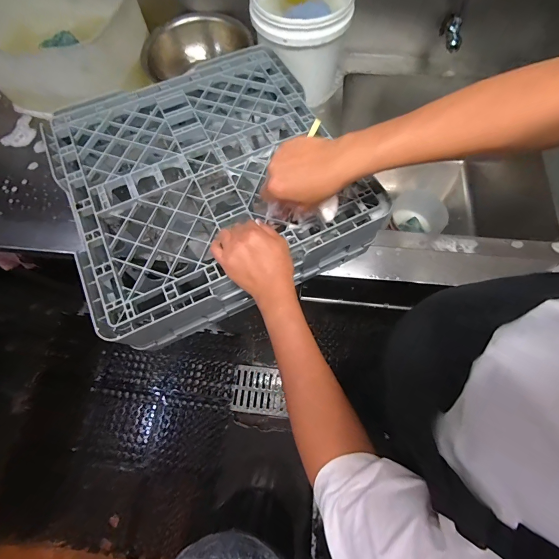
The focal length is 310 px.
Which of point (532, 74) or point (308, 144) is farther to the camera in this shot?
point (308, 144)

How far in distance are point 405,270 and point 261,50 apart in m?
0.56

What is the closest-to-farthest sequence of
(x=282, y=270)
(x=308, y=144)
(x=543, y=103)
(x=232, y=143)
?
(x=543, y=103) → (x=308, y=144) → (x=282, y=270) → (x=232, y=143)

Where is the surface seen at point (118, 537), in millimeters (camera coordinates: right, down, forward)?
(-598, 959, 1146)

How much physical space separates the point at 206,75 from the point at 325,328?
107.6cm

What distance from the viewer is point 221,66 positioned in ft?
2.10

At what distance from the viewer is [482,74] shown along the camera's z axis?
85.3cm

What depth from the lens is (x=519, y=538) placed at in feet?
0.57

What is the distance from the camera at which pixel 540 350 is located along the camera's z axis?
233 mm

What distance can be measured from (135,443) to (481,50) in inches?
69.10

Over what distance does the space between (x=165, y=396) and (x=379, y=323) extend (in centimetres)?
96.1

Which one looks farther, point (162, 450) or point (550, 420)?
point (162, 450)

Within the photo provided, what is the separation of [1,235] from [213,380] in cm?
95.9

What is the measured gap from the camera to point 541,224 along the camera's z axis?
842mm

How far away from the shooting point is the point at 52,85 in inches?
26.85

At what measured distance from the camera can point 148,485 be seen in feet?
4.16

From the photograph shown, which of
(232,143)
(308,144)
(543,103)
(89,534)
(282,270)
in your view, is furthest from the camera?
(89,534)

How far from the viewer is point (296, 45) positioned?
25.10 inches

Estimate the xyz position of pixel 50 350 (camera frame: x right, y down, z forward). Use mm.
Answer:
(-1015, 317, 1367)

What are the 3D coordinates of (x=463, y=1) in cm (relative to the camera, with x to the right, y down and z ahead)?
(42.7, -64.8, 71.6)

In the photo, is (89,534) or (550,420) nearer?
(550,420)

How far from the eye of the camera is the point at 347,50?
0.84 meters

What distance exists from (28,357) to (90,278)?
124.1 centimetres
